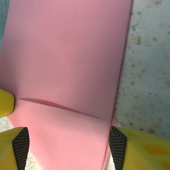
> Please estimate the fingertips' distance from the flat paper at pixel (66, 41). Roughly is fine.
3in.
